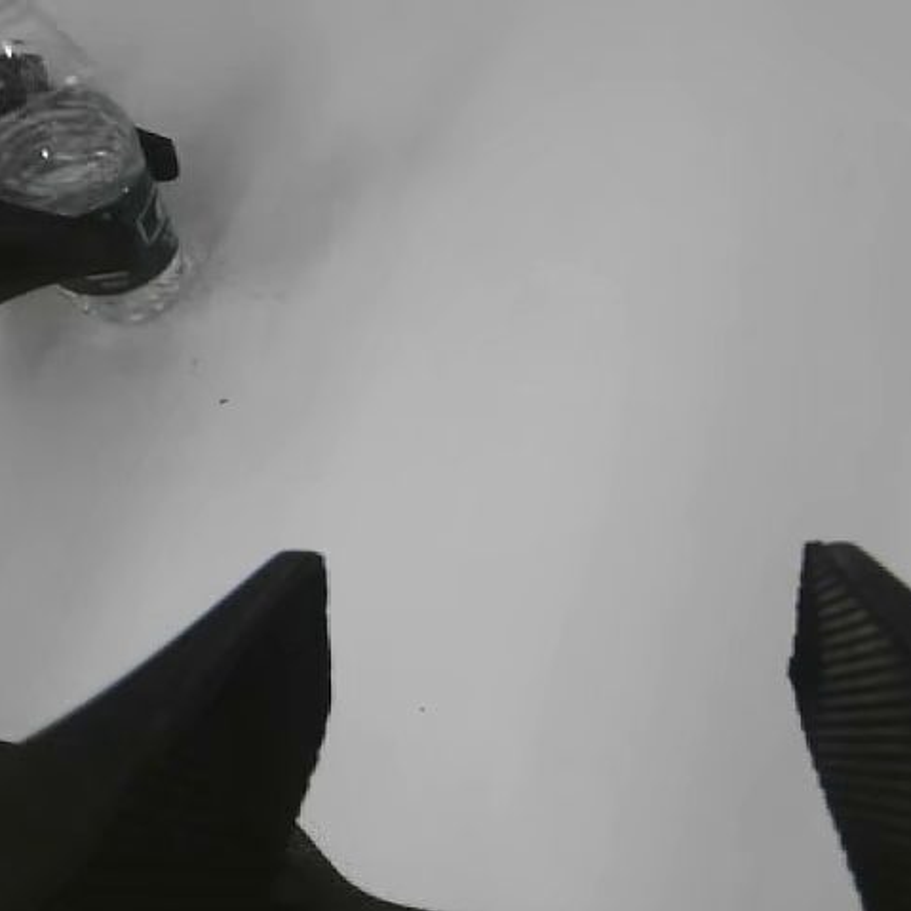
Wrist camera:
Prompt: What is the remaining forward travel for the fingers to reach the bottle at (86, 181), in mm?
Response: Approx. 299 mm.

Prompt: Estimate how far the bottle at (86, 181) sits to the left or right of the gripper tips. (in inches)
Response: Left: 7.6 in.

